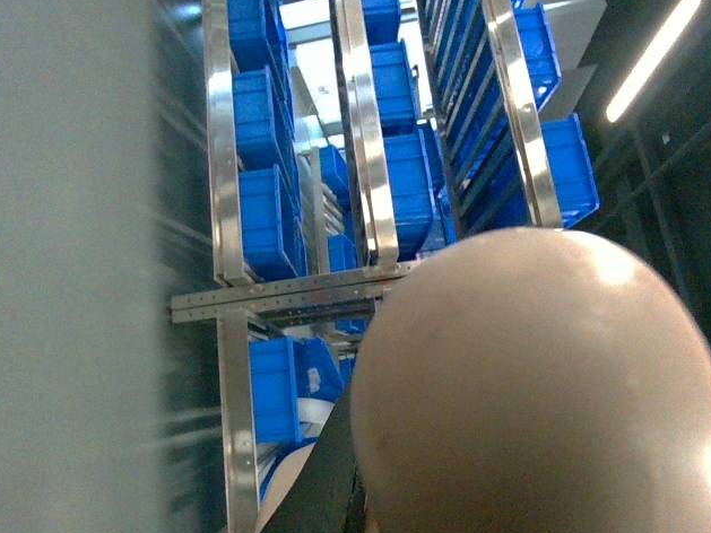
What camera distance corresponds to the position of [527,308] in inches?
2.58

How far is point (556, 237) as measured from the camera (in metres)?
0.076

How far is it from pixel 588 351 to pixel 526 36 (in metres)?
1.903

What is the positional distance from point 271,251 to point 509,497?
5.240 feet

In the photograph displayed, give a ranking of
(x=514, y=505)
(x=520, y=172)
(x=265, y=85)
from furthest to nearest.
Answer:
(x=265, y=85), (x=520, y=172), (x=514, y=505)

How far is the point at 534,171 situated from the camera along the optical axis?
1.465 m

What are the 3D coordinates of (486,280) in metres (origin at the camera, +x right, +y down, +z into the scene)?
(0.020, 0.002, 0.070)

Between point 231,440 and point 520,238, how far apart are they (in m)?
1.554

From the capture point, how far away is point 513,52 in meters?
1.579

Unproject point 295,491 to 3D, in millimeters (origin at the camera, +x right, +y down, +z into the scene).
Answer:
(-10, 37, 73)

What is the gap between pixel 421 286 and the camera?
7.6cm

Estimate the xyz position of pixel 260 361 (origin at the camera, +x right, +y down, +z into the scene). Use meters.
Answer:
(-0.320, 0.324, 1.536)

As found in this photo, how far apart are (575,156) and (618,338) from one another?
166.3 cm

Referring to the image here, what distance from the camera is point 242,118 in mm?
1773

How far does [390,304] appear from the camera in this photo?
0.261 feet

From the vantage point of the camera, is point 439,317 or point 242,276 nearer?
point 439,317

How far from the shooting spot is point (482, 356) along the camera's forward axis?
6.5 cm

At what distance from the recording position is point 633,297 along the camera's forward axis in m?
0.065

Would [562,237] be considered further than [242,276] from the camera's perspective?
No

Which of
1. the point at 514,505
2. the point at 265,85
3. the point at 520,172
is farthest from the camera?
the point at 265,85

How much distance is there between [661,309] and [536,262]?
1.9cm
